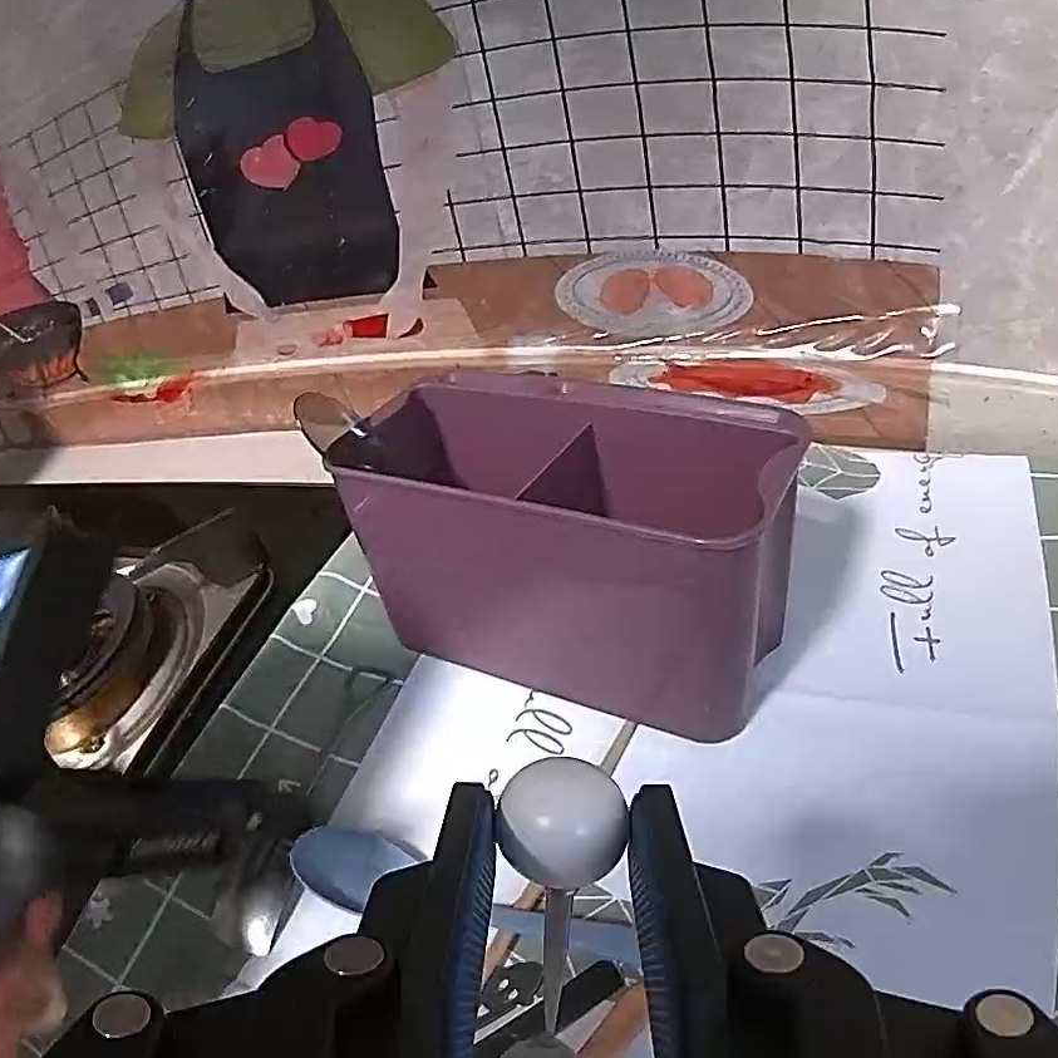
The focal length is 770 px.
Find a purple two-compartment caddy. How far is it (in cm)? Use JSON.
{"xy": [564, 570], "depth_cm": 28.1}
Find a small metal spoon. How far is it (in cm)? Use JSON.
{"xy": [564, 822], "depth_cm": 10.9}
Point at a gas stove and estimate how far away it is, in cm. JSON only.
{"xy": [126, 619], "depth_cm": 38.1}
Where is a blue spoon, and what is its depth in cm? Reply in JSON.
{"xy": [352, 866], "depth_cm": 28.7}
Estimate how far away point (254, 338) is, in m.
0.534
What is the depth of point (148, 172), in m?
0.443
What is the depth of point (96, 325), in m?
0.568
